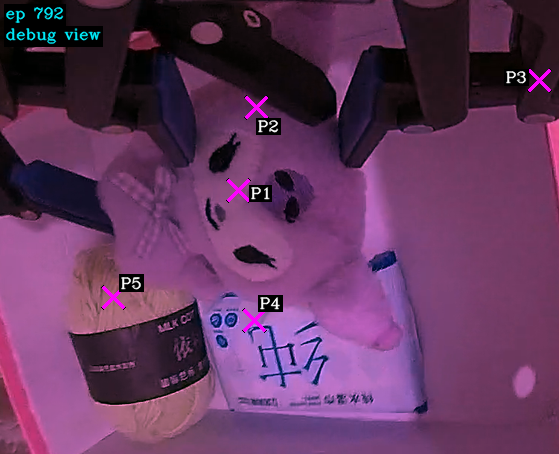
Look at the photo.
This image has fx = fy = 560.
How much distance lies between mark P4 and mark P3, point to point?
Close to 220 millimetres.

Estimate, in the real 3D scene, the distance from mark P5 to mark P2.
176 millimetres

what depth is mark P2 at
Roughly 143 millimetres from the viewpoint.

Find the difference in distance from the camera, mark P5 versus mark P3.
Looks like 202 millimetres.

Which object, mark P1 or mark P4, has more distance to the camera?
Probably mark P4.

